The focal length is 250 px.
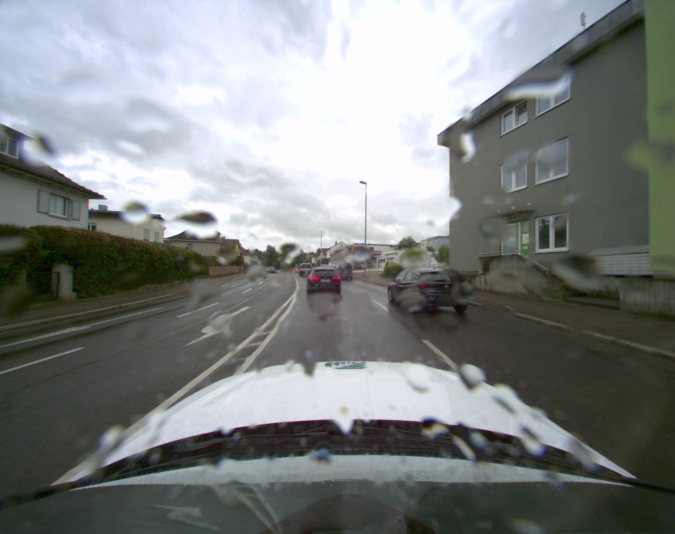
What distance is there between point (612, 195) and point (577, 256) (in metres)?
2.43

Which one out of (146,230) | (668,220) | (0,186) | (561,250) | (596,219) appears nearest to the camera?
(668,220)

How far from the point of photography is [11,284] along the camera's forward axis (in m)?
8.21

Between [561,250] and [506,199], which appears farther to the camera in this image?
[506,199]

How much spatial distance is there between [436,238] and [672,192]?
73642 millimetres

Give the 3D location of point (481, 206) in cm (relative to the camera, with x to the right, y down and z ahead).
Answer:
(819, -342, 1488)

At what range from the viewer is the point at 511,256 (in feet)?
37.9

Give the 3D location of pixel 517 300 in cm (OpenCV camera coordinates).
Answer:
(667, 133, 962)

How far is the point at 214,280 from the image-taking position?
22.4 meters

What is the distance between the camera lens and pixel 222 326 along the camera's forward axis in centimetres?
647

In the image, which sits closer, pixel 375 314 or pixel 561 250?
pixel 375 314

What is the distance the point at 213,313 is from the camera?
8.39 metres

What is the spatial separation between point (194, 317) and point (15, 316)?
4.63 meters

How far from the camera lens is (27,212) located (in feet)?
46.2

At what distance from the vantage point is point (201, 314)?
8.05 meters

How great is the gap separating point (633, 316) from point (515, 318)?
2.91 meters

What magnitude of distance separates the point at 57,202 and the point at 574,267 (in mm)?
28350

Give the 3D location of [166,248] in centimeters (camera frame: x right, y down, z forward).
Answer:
(-1101, -107, 1577)

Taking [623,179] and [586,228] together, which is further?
[586,228]

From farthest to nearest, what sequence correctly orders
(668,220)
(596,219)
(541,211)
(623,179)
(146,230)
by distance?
(146,230) > (541,211) > (596,219) > (623,179) > (668,220)

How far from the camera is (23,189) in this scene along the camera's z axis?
13.8 metres

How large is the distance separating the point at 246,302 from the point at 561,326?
10.2 meters

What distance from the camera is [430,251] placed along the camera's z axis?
2042 inches
